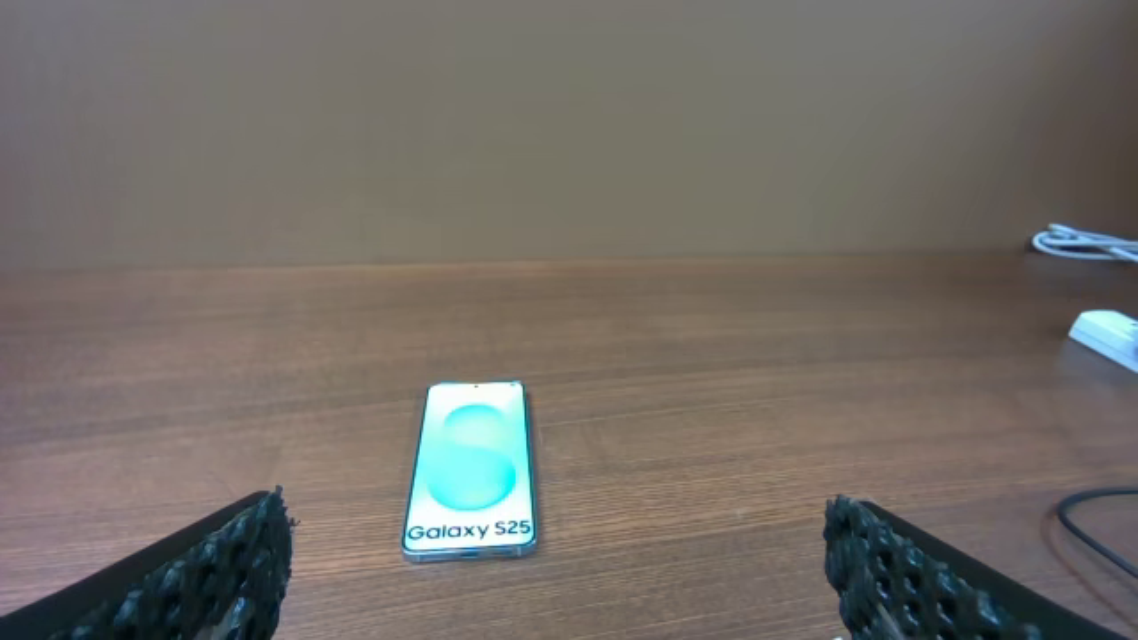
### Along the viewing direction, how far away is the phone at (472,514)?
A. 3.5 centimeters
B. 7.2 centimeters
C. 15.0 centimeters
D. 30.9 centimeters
D

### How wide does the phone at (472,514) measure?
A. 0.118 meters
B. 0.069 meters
B

